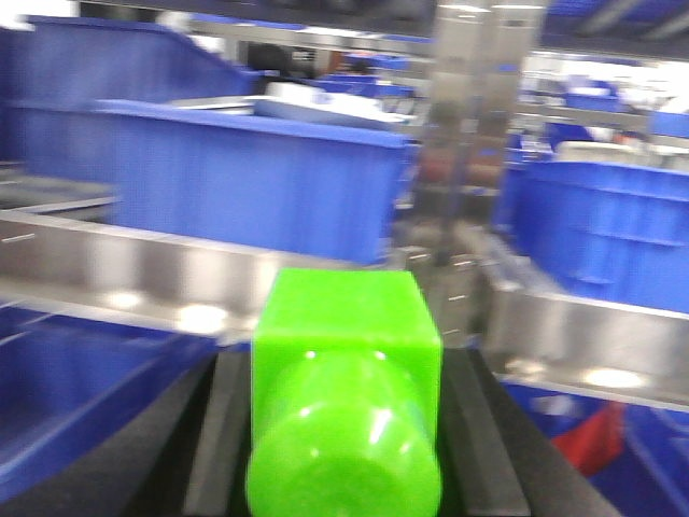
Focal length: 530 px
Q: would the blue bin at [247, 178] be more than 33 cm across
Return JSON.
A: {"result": false}
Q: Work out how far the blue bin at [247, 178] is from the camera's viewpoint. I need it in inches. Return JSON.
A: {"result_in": 24.0}
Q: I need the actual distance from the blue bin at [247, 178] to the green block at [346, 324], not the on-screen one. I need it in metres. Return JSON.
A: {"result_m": 0.535}
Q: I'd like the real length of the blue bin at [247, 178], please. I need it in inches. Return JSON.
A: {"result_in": 13.4}
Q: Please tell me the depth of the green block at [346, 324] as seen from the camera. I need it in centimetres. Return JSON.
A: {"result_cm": 9.1}
